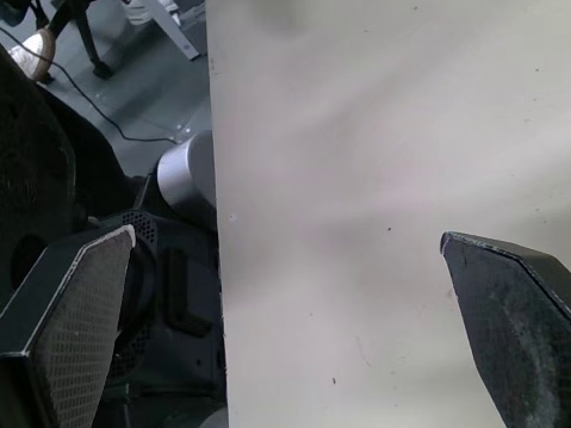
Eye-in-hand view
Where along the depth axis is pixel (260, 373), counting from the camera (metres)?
It's about 0.16 m away.
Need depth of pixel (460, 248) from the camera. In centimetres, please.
About 10 cm from the camera.
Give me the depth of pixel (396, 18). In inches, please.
7 in, roughly.
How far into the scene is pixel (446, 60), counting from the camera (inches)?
The depth is 7 in.
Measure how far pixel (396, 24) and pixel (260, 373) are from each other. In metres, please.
It's about 0.15 m.
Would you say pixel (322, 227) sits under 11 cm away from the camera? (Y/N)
N
